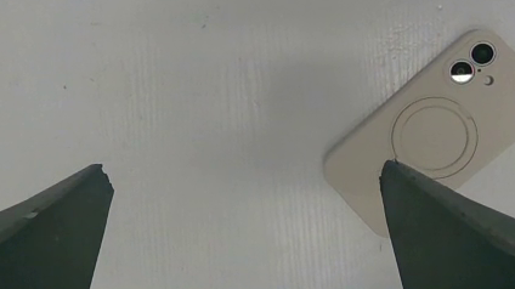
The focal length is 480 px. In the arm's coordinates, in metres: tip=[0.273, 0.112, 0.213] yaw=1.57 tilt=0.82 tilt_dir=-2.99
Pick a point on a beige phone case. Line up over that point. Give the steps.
Beige phone case: pixel (446, 128)
Going straight down, the gripper lands at: (293, 120)
Gap right in the picture ≈ 0.104 m
Gap up in the picture ≈ -0.003 m
Picture right, in the arm's axes = (cos(yaw), sin(yaw)) = (cos(1.57), sin(1.57)) = (0.001, 1.000)
Picture up, in the arm's axes = (-sin(yaw), cos(yaw)) = (-1.000, 0.001)
Move = gap right · picture right + gap up · picture up = 0.104 · (0.001, 1.000) + (-0.003) · (-1.000, 0.001) = (0.003, 0.104) m
Goal = tip + move = (0.273, 0.112) + (0.003, 0.104) = (0.276, 0.216) m
Distance to move = √(0.003² + 0.104²) = 0.104 m
Lined up before moving (within 0.02 m)? 0.104 ≥ 0.02, so no
